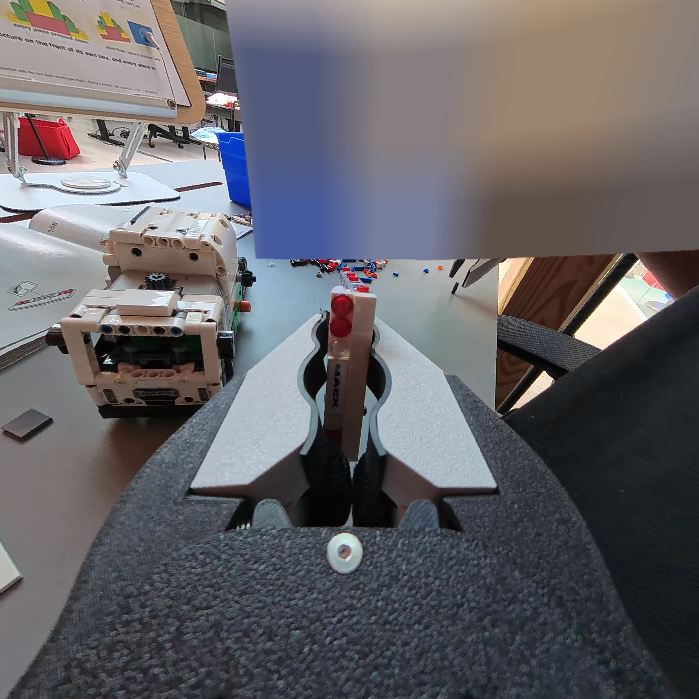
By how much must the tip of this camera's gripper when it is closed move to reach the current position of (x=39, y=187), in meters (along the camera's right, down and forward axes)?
(-0.457, -0.225, 0.280)

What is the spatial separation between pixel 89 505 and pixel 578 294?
3.123ft

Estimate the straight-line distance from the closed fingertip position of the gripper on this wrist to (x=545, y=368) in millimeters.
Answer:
370

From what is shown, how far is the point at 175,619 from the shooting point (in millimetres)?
42

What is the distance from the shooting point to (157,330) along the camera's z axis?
0.16 metres

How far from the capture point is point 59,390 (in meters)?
0.20

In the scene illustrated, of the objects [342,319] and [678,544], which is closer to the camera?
[342,319]

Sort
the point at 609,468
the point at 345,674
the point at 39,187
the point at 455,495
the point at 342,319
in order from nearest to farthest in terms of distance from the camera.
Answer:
the point at 345,674 → the point at 455,495 → the point at 342,319 → the point at 609,468 → the point at 39,187

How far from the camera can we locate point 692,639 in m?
0.12

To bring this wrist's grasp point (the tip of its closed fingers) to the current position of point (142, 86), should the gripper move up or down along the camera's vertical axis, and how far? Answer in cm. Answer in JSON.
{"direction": "up", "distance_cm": 34.8}

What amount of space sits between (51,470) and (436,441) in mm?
209

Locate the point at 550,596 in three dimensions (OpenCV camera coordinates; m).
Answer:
(0.031, 0.038, 0.045)

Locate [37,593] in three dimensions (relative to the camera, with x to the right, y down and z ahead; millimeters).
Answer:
(-133, 104, 124)

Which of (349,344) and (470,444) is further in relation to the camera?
(349,344)

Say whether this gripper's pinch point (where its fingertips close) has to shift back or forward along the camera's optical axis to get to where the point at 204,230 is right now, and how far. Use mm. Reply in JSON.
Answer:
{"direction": "forward", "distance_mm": 44}

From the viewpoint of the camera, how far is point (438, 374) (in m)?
0.10

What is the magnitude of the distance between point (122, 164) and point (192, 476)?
0.67 metres

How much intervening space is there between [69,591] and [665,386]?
34.4 cm

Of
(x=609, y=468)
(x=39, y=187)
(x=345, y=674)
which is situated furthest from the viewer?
(x=39, y=187)

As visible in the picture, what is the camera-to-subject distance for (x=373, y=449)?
0.07 meters

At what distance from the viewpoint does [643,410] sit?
193mm

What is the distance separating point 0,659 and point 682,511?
0.996ft

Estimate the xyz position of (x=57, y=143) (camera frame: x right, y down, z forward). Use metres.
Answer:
(-2.812, -1.987, 2.826)

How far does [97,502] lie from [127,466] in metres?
0.02

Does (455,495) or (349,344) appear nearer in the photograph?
(455,495)

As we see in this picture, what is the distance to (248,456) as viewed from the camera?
0.07 metres

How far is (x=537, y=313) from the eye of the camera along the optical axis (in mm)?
805
